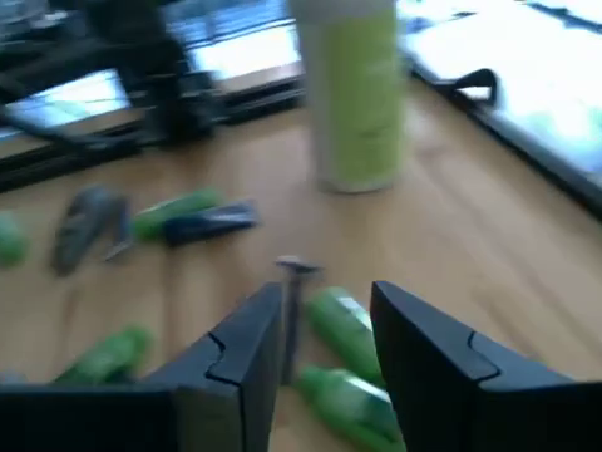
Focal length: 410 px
1. What's the camera depth reading for the spot at pixel <114, 270>? Tell me briefly.
Roughly 42.2 centimeters from the viewpoint.
2. Does the spot at pixel <13, 219> or the toiletries at pixel <351, 399> sit farther from the camera? Tell me briefly.
Looks like the spot at pixel <13, 219>.
3. What's the 3D distance the spot at pixel <68, 101> to the toiletries at pixel <351, 399>? Tell me briefly.
77.7 centimeters
4. Depth to the spot at pixel <270, 123>, please. Answer in a sentence.
The spot at pixel <270, 123> sits about 59.1 centimeters away.
5. Which is farther out, the spot at pixel <68, 101> or the spot at pixel <512, 211>? Answer in a sentence.
The spot at pixel <68, 101> is further.
6. What's the depth of the spot at pixel <325, 320> in this frame? Answer in a sentence.
It's about 31.5 centimeters away.
